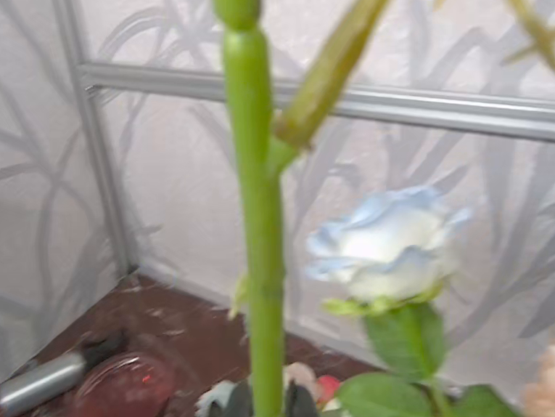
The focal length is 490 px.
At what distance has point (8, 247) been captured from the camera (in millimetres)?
835

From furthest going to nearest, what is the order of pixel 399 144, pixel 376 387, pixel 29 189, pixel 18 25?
pixel 29 189, pixel 18 25, pixel 399 144, pixel 376 387

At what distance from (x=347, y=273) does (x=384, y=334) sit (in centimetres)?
5.3

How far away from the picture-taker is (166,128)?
0.836 m

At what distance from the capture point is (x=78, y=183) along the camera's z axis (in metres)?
0.925

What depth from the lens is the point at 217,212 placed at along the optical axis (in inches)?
34.12

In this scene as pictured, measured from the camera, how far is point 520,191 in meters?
0.581

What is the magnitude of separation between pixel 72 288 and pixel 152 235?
173 mm

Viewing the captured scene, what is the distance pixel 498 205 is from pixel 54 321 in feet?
2.592

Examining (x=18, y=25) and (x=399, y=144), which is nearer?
(x=399, y=144)

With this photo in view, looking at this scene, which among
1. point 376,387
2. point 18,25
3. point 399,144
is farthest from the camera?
point 18,25

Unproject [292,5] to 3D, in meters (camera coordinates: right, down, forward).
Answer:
(0.019, -0.249, 0.610)

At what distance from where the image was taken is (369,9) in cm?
7.9

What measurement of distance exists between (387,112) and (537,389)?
0.353m

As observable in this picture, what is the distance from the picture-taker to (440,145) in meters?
0.604

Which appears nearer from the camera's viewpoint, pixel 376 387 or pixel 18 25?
pixel 376 387

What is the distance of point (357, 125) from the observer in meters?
0.648

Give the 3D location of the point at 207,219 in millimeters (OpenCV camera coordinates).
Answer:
(-126, 13, 886)

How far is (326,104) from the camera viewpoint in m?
0.073

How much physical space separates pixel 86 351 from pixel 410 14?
2.170 ft

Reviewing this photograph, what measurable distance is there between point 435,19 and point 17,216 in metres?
0.726

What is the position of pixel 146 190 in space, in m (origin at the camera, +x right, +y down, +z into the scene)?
(-0.254, -0.037, 0.941)
